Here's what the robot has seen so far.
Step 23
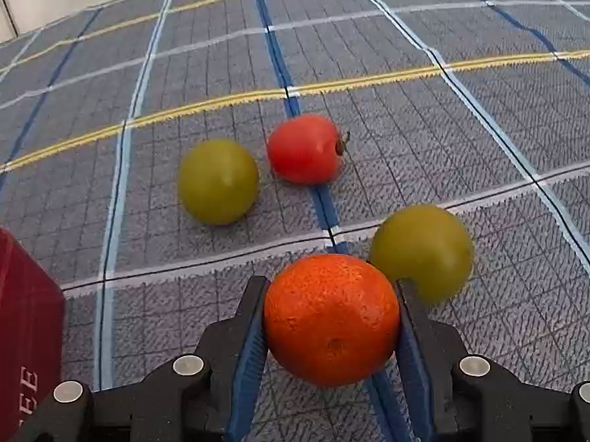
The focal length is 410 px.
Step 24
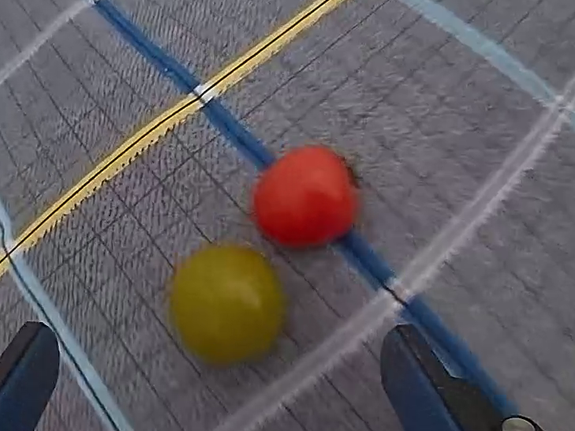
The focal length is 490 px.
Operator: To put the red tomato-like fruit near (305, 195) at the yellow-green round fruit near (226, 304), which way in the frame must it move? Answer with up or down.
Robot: Down.
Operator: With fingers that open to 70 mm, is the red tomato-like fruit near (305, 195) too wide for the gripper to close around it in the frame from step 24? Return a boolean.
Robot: False
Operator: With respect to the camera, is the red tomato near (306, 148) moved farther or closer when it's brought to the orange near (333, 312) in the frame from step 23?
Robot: Closer.
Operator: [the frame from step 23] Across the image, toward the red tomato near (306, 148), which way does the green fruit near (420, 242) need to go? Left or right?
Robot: Left.
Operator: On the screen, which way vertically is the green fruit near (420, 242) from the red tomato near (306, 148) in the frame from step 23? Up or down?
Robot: Down.
